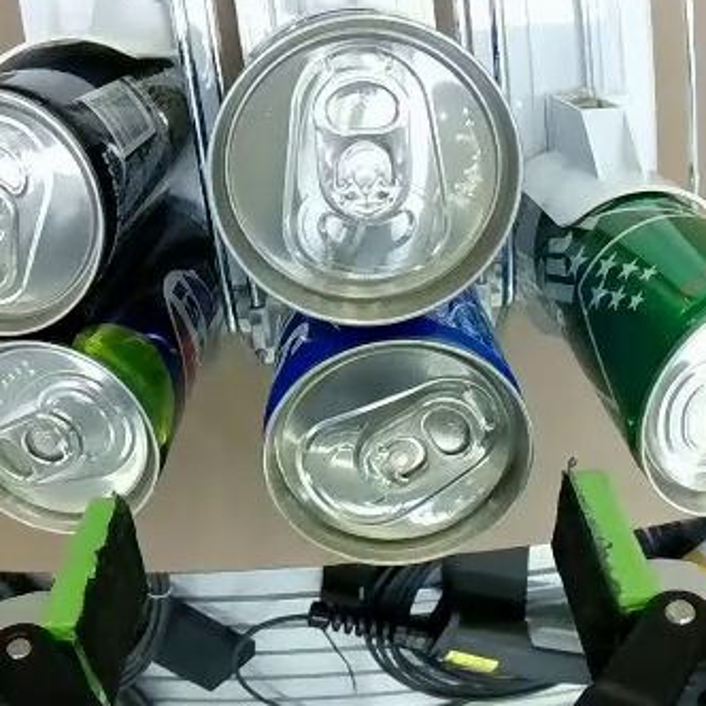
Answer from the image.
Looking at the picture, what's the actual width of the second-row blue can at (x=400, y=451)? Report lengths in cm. The second-row blue can at (x=400, y=451): about 5.0 cm.
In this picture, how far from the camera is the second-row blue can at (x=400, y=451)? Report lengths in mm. I'd estimate 142 mm.
